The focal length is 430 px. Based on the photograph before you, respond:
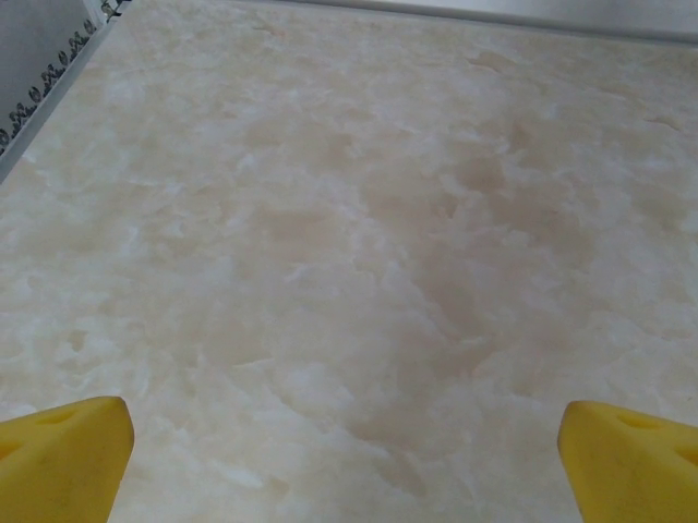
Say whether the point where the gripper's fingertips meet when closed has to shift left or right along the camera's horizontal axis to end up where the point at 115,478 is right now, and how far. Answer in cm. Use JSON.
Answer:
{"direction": "left", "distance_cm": 4.9}

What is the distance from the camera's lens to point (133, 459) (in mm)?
222

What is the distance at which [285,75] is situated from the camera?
0.382 meters

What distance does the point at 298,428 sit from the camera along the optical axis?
232mm

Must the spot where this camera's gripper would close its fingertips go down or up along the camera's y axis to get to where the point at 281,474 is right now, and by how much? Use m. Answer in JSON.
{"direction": "down", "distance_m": 0.074}

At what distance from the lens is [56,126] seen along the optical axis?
0.343 meters

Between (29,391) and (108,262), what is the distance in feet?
0.287

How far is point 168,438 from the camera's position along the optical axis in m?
0.227

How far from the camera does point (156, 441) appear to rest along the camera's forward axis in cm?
22.6

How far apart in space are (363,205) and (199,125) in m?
0.154

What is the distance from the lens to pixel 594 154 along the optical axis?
340mm

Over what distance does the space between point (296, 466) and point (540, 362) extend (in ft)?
0.500

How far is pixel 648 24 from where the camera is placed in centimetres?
43.6

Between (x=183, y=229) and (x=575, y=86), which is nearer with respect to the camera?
(x=183, y=229)

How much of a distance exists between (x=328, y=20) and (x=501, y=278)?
1.037ft

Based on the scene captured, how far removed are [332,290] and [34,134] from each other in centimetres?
29.3

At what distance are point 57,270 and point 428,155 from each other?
0.275m

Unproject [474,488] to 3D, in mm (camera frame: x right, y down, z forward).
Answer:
(68, 115, 218)

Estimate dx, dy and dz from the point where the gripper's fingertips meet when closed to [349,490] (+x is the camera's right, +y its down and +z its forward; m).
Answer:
(0.003, 0.081, 0.123)

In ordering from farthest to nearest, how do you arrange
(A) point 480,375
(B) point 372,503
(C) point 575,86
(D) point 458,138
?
(C) point 575,86 > (D) point 458,138 > (A) point 480,375 > (B) point 372,503

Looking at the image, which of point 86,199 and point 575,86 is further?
point 575,86

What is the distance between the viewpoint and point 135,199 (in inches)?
12.13

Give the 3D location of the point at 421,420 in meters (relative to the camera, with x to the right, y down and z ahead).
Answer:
(0.044, 0.085, 0.235)

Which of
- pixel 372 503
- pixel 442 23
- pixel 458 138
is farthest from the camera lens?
pixel 442 23

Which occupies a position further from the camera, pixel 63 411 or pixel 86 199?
pixel 86 199

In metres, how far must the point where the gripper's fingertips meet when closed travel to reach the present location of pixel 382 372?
0.158

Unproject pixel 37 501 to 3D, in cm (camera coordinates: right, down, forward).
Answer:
(-4.9, 3.8, 6.8)
